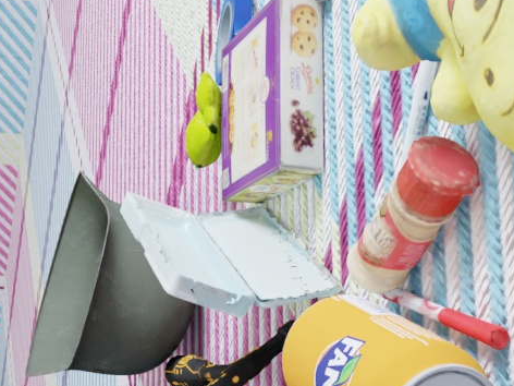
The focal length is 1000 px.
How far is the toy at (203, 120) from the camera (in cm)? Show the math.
Opposite edges: (203, 72), (203, 167)
Actual span across the view ~ 9.0 cm
Span in pixels = 167 - 72 = 95 px
Distance from the camera = focal length * actual span / span in pixels = 1000 * 9.0 / 95 = 94.7 cm
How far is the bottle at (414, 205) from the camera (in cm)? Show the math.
Opposite edges: (458, 144), (370, 292)
Actual span across the view ~ 10.2 cm
Span in pixels = sqrt((458 - 370)**2 + (292 - 144)**2) = 172 px
Distance from the camera = focal length * actual span / span in pixels = 1000 * 10.2 / 172 = 59.3 cm
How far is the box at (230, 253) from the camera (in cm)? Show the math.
Opposite edges: (121, 203), (340, 290)
Actual span across the view ~ 18.6 cm
Span in pixels = sqrt((340 - 121)**2 + (290 - 203)**2) = 236 px
Distance from the camera = focal length * actual span / span in pixels = 1000 * 18.6 / 236 = 78.8 cm
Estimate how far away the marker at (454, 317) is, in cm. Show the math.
Opposite edges: (394, 290), (509, 342)
Actual span across the view ~ 7.5 cm
Span in pixels = sqrt((509 - 394)**2 + (342 - 290)**2) = 126 px
Distance from the camera = focal length * actual span / span in pixels = 1000 * 7.5 / 126 = 59.5 cm
